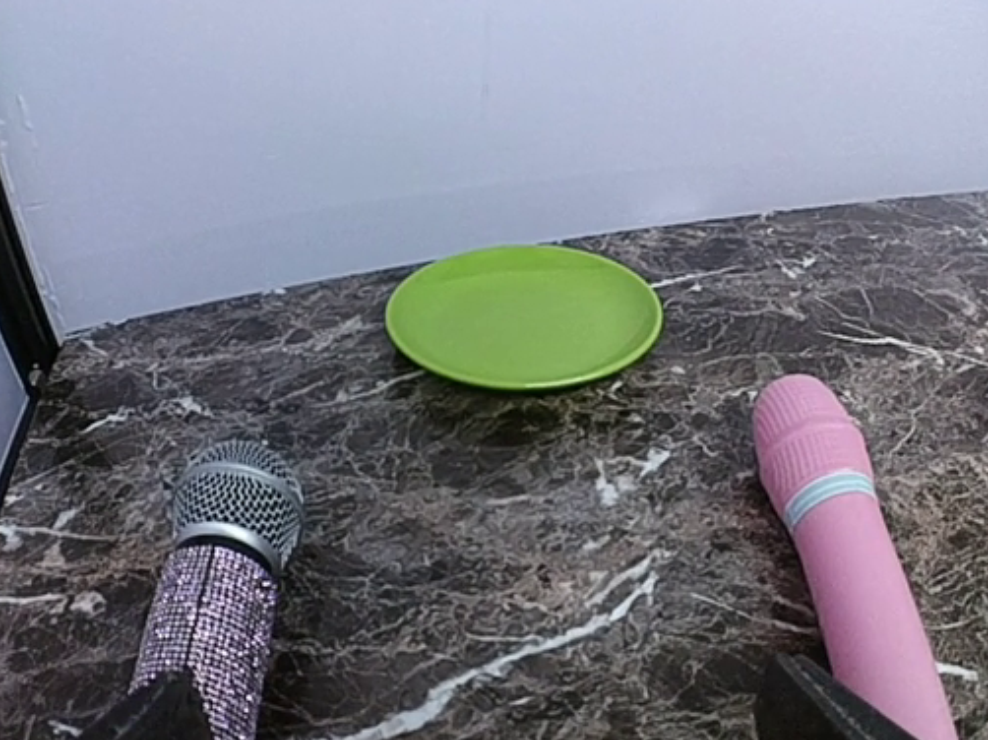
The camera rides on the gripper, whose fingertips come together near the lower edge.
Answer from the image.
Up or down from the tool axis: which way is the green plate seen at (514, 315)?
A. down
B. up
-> A.
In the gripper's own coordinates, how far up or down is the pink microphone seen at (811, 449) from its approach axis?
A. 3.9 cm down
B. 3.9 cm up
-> A.
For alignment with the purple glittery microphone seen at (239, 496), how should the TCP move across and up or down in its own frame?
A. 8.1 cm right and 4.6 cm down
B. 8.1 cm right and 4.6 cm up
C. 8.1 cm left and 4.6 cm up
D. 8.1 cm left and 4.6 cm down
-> D.
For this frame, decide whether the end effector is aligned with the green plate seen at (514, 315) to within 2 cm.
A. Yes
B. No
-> B.
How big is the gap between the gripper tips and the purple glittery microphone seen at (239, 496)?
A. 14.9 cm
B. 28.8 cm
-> A.
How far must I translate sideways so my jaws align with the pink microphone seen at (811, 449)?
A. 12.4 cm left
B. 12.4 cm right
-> B.
